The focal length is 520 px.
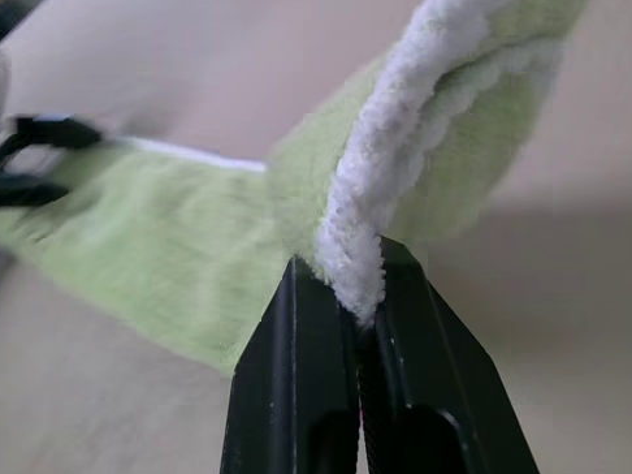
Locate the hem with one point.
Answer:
[407, 154]

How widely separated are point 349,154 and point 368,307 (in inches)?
0.81

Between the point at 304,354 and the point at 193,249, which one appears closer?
the point at 304,354

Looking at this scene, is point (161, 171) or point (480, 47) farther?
point (161, 171)

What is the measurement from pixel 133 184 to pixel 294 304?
294 mm

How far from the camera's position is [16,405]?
27.9cm

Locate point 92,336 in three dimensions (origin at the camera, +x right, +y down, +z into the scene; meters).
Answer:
(-0.125, 0.056, 0.283)

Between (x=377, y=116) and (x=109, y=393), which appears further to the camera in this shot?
(x=109, y=393)

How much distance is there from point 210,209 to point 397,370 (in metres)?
0.24

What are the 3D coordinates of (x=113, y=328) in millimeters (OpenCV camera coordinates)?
(-112, 51, 280)

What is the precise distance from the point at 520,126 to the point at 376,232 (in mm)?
46

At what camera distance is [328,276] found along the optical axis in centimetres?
7.0

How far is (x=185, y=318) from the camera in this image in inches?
9.80

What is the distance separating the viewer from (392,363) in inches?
2.47

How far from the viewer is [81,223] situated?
12.98 inches

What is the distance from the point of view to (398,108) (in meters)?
0.07

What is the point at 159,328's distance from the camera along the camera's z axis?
256 mm

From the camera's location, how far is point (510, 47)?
0.248ft
